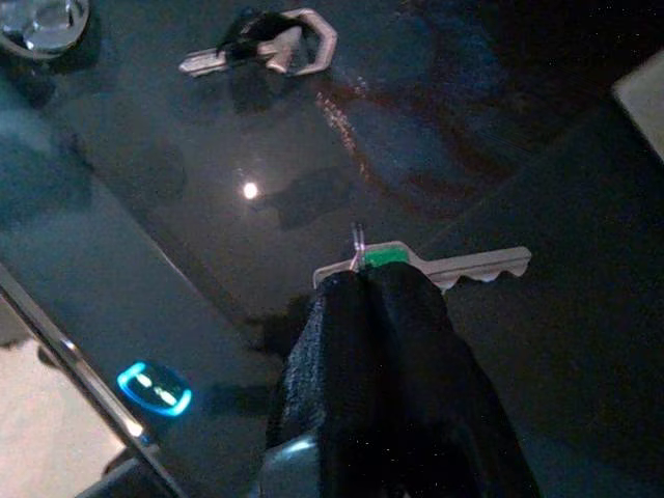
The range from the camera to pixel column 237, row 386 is 103 mm.
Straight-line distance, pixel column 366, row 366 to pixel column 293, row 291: 47 mm.
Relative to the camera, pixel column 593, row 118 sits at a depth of 118 mm.
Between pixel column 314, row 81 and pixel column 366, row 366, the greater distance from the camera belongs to pixel column 314, row 81.
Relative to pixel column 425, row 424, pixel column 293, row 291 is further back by 50 mm.
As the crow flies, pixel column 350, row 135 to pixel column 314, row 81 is 19 mm.
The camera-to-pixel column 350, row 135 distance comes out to 117 mm.
